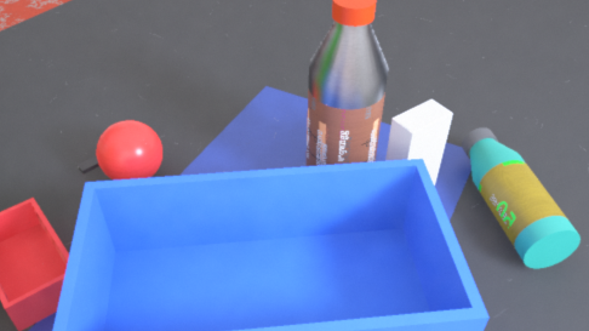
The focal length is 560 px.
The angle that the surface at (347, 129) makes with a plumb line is 0°.
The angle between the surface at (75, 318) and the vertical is 0°.
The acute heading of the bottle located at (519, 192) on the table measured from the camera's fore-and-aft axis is 12°.
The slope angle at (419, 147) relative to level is 90°.
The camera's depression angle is 43°.
